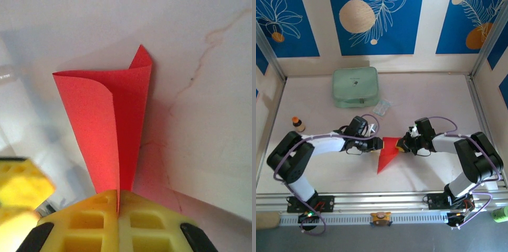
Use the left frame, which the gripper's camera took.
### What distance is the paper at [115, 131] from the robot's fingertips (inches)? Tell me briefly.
Approximately 1.2 inches.

